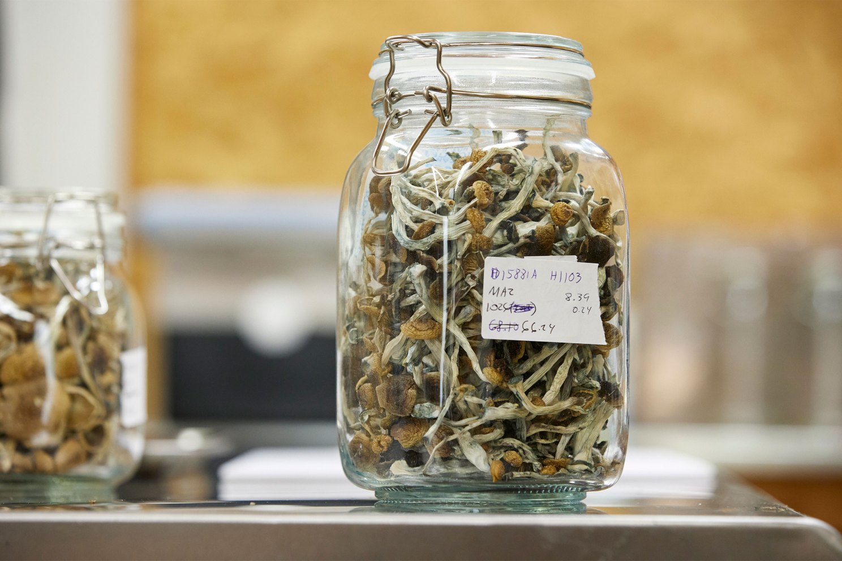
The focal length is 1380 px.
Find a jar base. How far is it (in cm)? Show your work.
Position in the image: (482, 499)
Opposite edges: (374, 495), (583, 499)
Size in pixels = sqrt((583 - 374)**2 + (499 - 495)**2) = 209 px
Real size ~ 8.6 cm
Depth = focal length * real size / size in pixels = 1380 * 8.6 / 209 = 56.8 cm
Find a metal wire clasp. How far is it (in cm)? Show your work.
Position in the image: (398, 96)
Opposite edges: (393, 173), (427, 39)
Size in pixels = sqrt((427 - 393)**2 + (173 - 39)**2) = 138 px
Real size ~ 5.9 cm
Depth = focal length * real size / size in pixels = 1380 * 5.9 / 138 = 59.0 cm
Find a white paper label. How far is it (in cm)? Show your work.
Position in the image: (541, 300)
Opposite edges: (482, 292), (598, 309)
Size in pixels = sqrt((598 - 482)**2 + (309 - 292)**2) = 117 px
Real size ~ 4.8 cm
Depth = focal length * real size / size in pixels = 1380 * 4.8 / 117 = 56.6 cm
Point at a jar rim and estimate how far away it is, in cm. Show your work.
Position in the image: (490, 53)
Opposite edges: (379, 53), (583, 55)
Size in pixels = sqrt((583 - 379)**2 + (55 - 53)**2) = 204 px
Real size ~ 8.8 cm
Depth = focal length * real size / size in pixels = 1380 * 8.8 / 204 = 59.5 cm
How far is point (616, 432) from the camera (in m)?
0.585
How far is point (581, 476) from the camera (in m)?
0.569
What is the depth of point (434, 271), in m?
0.562
